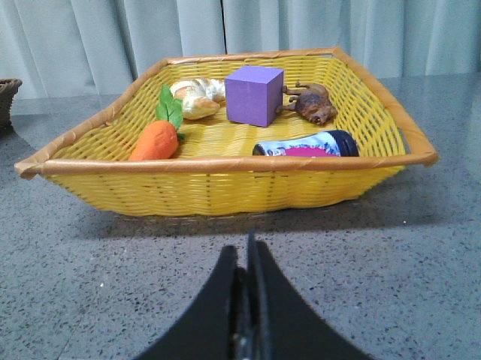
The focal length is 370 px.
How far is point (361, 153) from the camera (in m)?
0.34
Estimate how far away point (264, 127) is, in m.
0.48
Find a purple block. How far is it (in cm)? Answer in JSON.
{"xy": [254, 95], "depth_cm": 46.4}
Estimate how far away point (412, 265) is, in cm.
23.8
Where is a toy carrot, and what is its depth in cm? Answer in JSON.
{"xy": [158, 142], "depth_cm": 38.0}
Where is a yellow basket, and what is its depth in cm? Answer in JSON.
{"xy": [213, 176], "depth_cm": 25.4}
